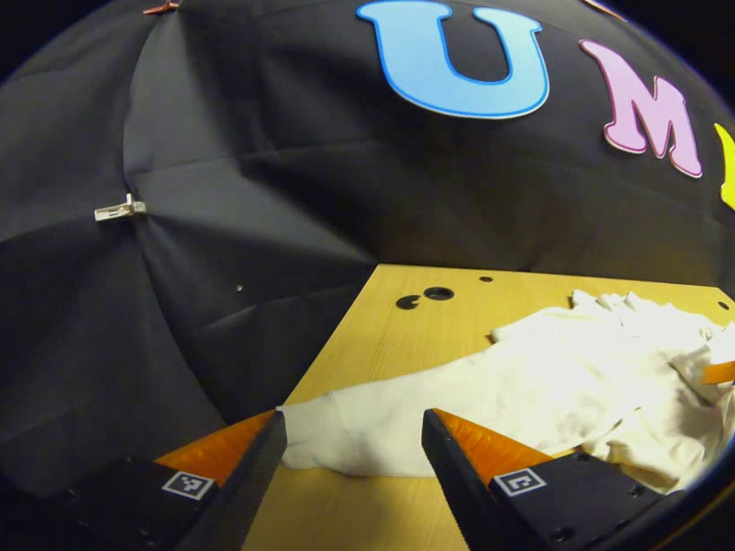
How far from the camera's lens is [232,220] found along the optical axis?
1.629ft

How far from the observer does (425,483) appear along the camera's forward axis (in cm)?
16.7

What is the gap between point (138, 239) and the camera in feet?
1.328

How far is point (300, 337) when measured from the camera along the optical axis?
1.932 feet

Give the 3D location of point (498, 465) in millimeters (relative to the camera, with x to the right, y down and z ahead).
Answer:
(49, 76, 74)

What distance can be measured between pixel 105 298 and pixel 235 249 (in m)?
0.272

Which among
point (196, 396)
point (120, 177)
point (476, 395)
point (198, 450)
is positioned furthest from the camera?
point (196, 396)

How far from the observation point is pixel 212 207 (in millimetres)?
473

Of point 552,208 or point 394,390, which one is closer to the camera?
point 394,390

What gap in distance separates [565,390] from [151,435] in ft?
2.120

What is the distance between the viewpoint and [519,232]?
1.644ft

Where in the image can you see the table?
[361, 534]

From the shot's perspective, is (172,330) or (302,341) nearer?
(172,330)

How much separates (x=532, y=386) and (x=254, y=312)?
50.0cm

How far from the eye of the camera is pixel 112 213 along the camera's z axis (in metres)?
0.329

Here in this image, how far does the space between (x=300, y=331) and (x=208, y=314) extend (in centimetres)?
19.7

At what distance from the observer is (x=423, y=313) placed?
434 mm

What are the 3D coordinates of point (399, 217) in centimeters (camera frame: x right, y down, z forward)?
(6.2, -12.4, 53.4)

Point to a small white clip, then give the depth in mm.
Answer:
[121,211], 346 mm
